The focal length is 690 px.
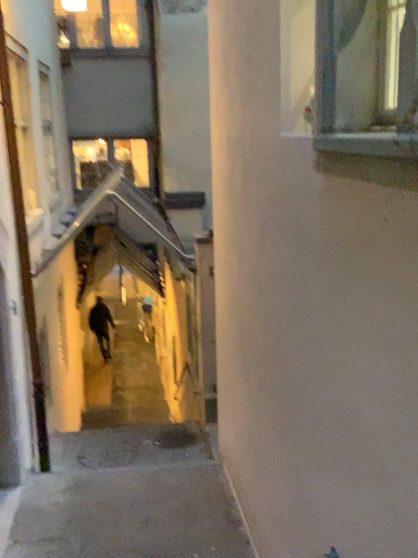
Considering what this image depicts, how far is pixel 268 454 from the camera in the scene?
13.7 ft

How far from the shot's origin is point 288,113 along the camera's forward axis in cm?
340

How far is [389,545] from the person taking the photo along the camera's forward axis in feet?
7.48

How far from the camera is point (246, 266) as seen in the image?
4493mm

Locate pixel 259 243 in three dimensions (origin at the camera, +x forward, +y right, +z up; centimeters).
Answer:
(410, 30, 21)

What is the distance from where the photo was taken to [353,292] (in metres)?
2.50

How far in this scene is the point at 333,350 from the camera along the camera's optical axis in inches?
110

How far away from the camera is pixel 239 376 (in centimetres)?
494

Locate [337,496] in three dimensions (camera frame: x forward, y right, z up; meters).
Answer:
(2.85, 0.53, -0.91)

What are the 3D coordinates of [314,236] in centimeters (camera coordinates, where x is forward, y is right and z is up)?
(297, 46, 18)

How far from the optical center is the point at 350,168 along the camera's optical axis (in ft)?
8.21

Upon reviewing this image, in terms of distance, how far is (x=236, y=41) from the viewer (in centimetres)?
468
